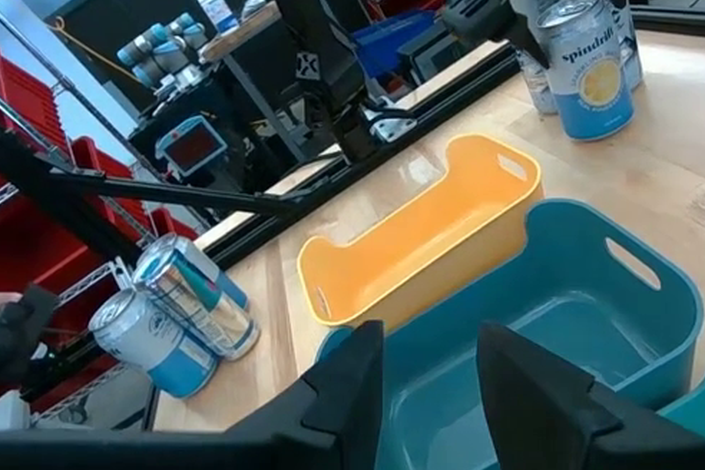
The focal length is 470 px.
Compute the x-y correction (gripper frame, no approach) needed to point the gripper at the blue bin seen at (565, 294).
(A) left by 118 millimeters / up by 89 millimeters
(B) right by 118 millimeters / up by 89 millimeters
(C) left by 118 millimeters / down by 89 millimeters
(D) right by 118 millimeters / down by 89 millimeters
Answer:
D
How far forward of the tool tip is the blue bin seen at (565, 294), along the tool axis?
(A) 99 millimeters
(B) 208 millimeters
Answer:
B
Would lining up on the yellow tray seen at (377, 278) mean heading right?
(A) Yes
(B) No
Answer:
B
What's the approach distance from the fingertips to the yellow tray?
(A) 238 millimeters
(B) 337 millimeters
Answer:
B
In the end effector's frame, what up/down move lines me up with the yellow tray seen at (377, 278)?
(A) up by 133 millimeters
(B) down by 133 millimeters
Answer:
B
